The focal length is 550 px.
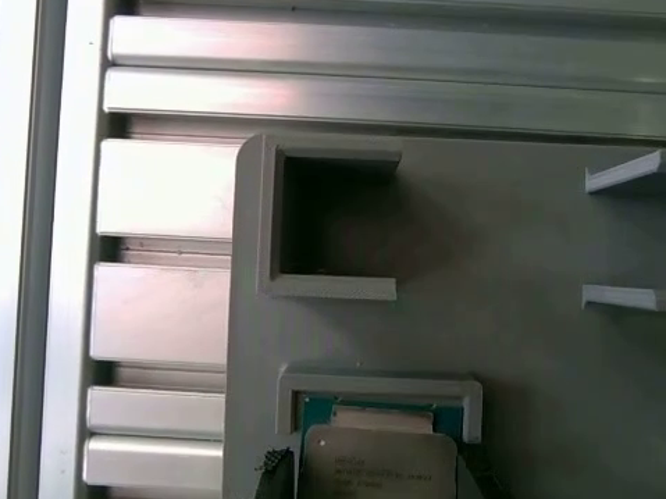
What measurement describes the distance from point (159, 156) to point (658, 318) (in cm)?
16.4

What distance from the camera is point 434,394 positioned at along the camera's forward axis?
15.6 cm

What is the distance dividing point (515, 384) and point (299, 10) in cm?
13.6

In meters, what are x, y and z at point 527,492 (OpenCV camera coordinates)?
(0.059, 0.074, 0.166)

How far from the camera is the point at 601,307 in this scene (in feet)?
0.546

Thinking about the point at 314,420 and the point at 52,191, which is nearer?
the point at 314,420

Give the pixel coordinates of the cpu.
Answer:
(374, 495)

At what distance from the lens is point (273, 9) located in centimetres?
17.9

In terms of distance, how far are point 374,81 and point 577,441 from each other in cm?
12.8

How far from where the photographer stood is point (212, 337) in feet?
0.576

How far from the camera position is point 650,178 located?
5.48 inches

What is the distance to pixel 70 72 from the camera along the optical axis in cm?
17.8

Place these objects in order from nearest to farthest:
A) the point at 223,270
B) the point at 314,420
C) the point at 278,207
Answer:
1. the point at 278,207
2. the point at 314,420
3. the point at 223,270

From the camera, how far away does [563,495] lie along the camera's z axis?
16.6 cm

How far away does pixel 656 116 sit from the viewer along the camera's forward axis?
6.82 inches

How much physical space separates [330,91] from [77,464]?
145 millimetres

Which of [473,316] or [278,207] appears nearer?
[278,207]

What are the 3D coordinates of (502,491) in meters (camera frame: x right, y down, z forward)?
(0.038, 0.054, 0.122)
